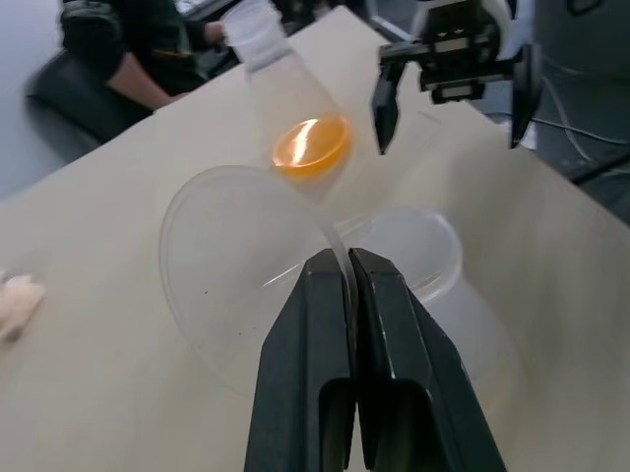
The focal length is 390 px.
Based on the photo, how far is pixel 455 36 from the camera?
0.254m

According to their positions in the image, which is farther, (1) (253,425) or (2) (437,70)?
(2) (437,70)

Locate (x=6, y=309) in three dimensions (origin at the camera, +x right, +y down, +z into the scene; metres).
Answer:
(-0.358, 0.084, 0.445)

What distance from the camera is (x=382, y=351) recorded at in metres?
0.062

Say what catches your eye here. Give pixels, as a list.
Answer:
- funnel (235, 265)

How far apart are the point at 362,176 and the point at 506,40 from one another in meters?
0.170

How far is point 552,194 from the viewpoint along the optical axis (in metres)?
0.296

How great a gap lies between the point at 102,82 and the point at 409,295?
1.083 m

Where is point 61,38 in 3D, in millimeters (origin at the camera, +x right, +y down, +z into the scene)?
(-576, -453, 871)

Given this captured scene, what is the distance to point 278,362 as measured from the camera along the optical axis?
0.062 meters

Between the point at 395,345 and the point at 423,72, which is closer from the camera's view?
the point at 395,345

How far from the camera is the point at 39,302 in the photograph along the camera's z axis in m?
0.485

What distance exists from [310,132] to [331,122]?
26 mm

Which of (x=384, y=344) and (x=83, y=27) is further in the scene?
(x=83, y=27)

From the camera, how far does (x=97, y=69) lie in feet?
2.992

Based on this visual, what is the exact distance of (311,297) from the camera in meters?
0.070

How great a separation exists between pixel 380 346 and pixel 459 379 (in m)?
0.013

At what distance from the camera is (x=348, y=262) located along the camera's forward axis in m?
0.086
